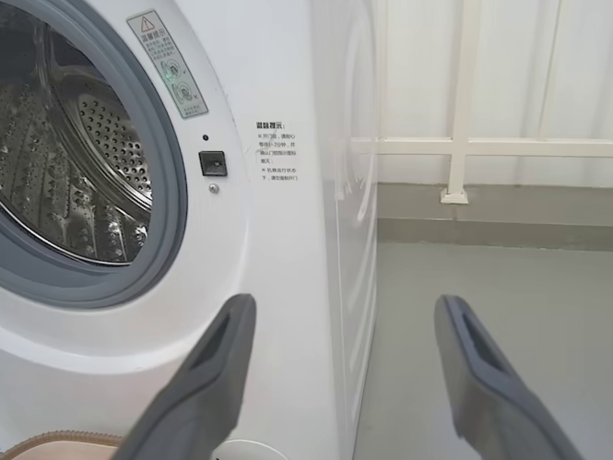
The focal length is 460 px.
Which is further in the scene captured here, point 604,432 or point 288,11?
point 604,432

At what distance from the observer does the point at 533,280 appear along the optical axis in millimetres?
872

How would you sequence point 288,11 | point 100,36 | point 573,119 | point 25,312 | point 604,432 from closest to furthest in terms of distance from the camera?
point 288,11
point 100,36
point 25,312
point 604,432
point 573,119

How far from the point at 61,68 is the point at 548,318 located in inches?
34.88

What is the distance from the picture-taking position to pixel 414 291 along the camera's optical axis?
2.845ft

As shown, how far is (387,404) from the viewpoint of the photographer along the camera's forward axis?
0.643 meters

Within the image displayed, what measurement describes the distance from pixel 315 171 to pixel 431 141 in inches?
29.49

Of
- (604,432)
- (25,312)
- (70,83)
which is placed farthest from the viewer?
(70,83)

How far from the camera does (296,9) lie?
0.904 ft

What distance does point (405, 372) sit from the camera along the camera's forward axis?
2.263ft

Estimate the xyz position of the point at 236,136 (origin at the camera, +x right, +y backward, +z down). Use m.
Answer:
(-0.052, -0.340, -0.069)

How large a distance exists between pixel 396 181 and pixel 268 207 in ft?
2.765

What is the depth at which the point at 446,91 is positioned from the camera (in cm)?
99.0

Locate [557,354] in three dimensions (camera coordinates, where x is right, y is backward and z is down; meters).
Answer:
(0.404, -0.700, 0.201)

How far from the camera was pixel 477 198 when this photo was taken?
1.066 meters

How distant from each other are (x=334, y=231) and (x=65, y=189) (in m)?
0.481

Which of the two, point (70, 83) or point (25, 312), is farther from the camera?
point (70, 83)

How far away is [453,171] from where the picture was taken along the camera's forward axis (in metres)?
1.017

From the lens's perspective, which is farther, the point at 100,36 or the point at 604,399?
the point at 604,399

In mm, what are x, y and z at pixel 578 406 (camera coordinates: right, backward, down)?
(384, -610, 249)

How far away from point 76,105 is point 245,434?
1.805 ft

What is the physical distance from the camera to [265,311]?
0.390 m

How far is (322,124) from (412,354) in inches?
20.42
